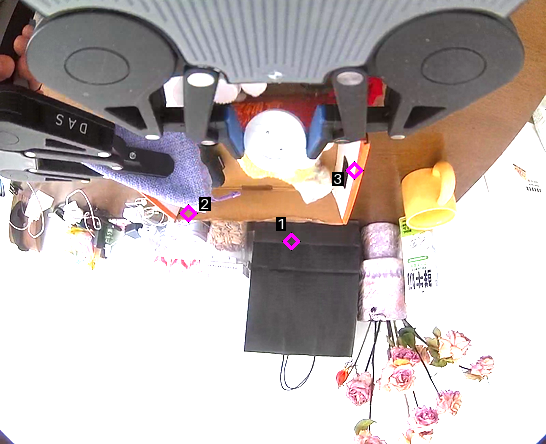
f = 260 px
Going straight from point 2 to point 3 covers 32.7 centimeters.
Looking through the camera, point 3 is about 28.6 centimeters away.
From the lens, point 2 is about 47.7 centimeters away.
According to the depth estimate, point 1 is 59.6 centimeters from the camera.
